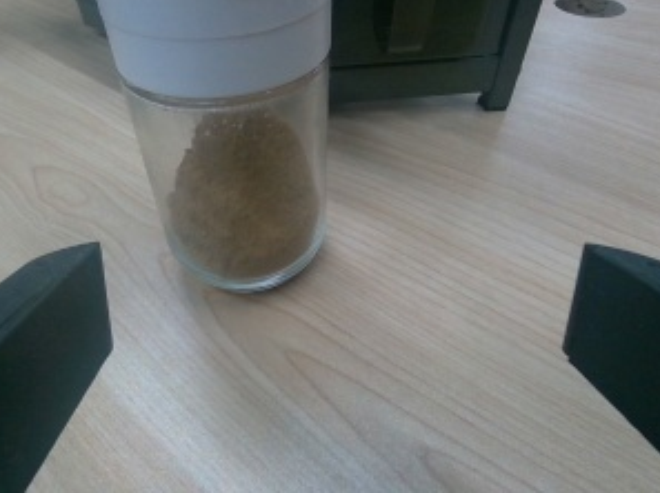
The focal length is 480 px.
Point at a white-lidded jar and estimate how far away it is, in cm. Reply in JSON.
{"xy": [216, 23], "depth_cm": 9.9}
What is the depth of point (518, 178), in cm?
21.0
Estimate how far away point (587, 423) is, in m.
0.132
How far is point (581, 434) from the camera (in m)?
0.130
